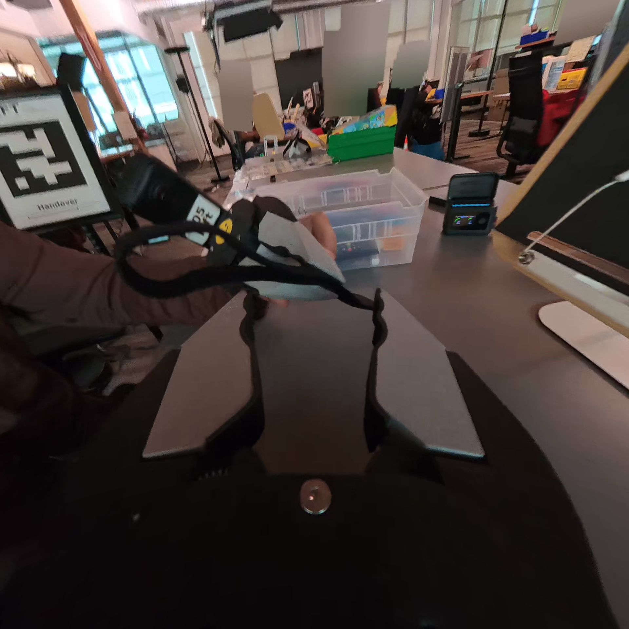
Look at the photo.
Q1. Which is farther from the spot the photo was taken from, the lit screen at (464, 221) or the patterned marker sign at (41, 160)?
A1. The patterned marker sign

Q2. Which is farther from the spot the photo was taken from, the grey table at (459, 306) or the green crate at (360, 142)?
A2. The green crate

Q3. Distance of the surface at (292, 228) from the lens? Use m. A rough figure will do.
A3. About 0.20 m

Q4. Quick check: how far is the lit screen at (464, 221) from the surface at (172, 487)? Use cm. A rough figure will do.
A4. About 53 cm

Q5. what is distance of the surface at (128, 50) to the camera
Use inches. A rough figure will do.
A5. About 191 in

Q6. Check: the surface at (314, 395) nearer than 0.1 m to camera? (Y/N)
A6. N

